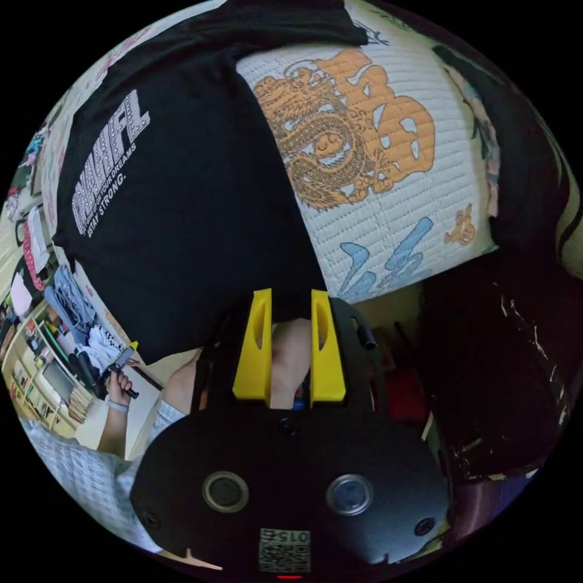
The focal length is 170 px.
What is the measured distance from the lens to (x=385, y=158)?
0.12 m

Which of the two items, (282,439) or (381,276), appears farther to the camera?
(381,276)

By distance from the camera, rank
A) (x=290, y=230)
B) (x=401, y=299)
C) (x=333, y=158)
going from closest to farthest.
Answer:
(x=333, y=158), (x=290, y=230), (x=401, y=299)

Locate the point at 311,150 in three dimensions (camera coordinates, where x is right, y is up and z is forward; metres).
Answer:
(0.017, 0.134, 0.123)

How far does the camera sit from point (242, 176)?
0.14 meters

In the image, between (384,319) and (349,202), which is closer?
(349,202)

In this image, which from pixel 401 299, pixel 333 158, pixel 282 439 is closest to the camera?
pixel 282 439

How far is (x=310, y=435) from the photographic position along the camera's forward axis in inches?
1.65

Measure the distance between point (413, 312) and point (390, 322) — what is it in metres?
0.14

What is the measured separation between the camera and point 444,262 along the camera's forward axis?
18.2 cm

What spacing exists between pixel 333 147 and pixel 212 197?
0.436ft

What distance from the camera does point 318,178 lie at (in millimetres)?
138

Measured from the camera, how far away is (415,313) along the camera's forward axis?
75.7cm

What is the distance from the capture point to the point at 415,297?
0.72 meters

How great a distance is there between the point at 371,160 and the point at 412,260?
12.3 centimetres

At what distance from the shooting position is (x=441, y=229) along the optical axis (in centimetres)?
14.6

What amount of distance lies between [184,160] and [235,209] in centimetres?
8.6

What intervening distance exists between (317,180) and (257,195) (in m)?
0.06

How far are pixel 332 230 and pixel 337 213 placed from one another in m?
0.02

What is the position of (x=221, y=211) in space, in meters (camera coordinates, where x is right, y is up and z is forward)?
(-0.079, 0.093, 0.164)

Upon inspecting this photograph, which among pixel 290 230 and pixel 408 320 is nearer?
pixel 290 230

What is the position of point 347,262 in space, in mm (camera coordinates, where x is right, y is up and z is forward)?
(59, 38, 182)

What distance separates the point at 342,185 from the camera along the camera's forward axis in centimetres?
13.9
